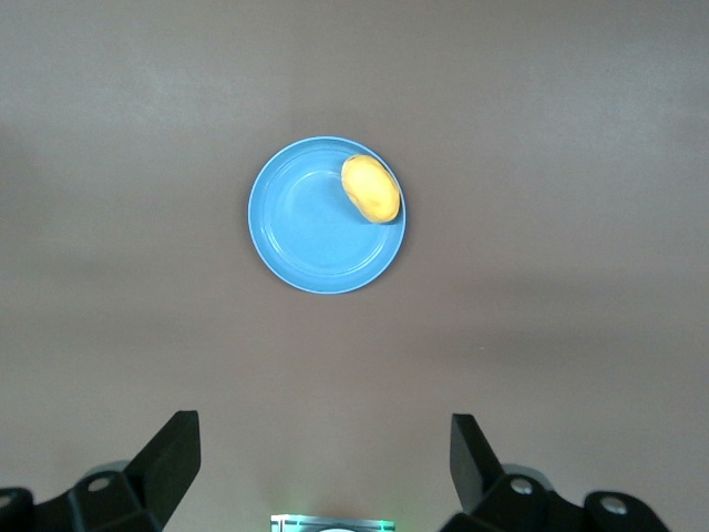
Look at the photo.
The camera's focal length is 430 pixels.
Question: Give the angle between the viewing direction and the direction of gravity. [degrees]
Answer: 12

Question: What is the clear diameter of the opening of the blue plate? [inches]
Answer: 7.2

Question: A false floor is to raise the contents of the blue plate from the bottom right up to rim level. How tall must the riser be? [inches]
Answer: 0.7

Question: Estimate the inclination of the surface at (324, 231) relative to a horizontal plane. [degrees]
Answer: 2

